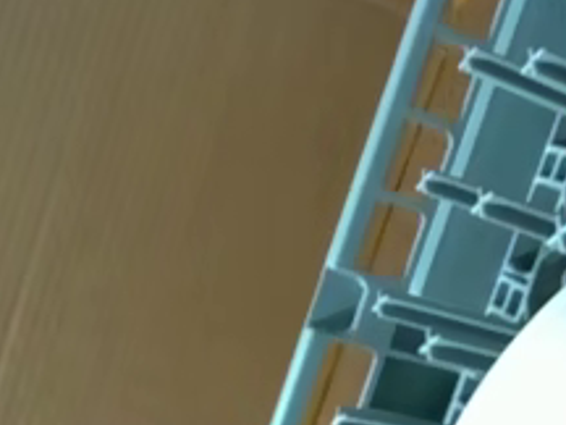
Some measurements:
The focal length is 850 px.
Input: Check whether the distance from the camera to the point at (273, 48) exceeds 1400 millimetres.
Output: no
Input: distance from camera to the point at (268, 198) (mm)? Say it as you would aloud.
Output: five hundred ninety-six millimetres
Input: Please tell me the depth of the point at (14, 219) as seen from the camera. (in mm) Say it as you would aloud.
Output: five hundred sixty-four millimetres
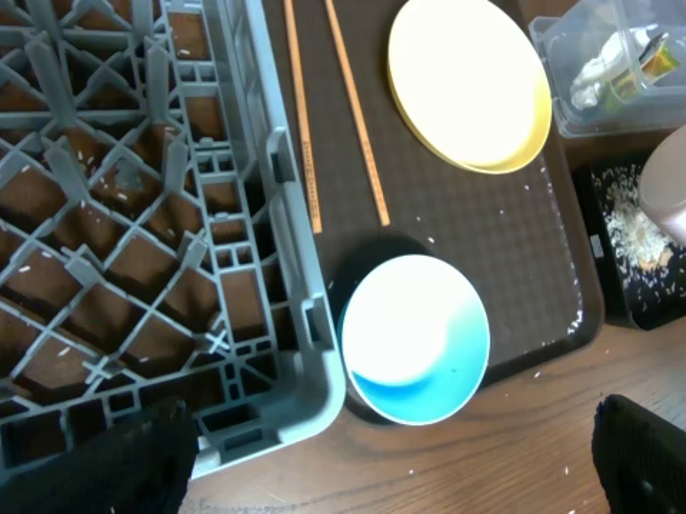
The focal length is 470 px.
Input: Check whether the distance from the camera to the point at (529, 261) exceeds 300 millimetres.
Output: yes
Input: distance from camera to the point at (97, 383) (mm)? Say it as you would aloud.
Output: two hundred eighty-eight millimetres
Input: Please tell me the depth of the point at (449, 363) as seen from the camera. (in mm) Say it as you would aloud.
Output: three hundred sixty-four millimetres
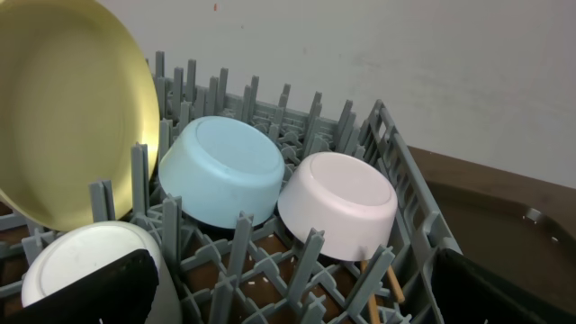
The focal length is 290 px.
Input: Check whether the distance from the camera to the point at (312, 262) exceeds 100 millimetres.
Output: yes
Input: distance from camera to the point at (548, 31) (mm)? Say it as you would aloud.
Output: four hundred ninety-nine millimetres
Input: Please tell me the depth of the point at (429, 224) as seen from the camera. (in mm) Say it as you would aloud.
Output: two hundred fifty-seven millimetres
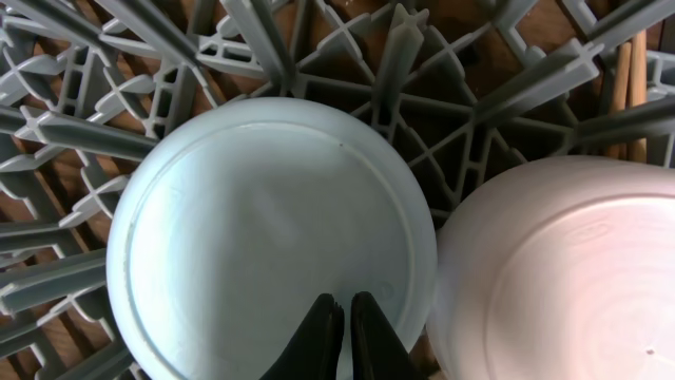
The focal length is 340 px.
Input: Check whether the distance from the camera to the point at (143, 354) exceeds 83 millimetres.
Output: yes
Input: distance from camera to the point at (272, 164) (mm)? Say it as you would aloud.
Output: one hundred seven millimetres
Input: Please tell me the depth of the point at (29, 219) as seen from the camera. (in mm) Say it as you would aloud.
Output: one hundred ninety-four millimetres
